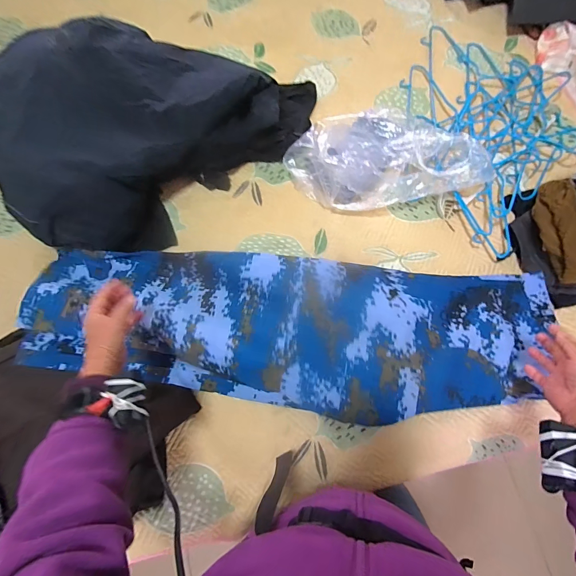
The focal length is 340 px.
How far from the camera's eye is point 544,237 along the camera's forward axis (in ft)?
2.096

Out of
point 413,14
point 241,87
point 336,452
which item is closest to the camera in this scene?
point 336,452

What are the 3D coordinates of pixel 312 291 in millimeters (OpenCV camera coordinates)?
(47, 8, 599)

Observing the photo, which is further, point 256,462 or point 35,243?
point 35,243

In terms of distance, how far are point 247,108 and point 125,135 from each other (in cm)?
25.8

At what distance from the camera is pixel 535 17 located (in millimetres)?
899

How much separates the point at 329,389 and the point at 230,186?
53.0cm

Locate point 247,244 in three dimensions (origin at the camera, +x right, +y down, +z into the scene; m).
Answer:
(-0.087, -0.094, 0.769)

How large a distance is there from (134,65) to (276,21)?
51.3cm

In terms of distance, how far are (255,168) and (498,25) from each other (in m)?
0.803

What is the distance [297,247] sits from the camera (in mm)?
760

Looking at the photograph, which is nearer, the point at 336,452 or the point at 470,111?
the point at 336,452

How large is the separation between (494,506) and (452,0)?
5.344ft

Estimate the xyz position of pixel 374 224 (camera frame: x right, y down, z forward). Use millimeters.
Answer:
(199, -141, 761)

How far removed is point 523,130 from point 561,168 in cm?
13.0

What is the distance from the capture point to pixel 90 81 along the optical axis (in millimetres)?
723

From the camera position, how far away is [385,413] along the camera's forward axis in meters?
0.565

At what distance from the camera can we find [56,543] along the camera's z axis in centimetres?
29.0

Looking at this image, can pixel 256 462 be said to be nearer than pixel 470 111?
Yes

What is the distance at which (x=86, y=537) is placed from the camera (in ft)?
0.981

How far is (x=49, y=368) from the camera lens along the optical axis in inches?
25.93

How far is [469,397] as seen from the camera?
1.858 feet

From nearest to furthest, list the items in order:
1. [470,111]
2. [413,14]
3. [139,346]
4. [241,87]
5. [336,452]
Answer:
[336,452] → [139,346] → [241,87] → [470,111] → [413,14]
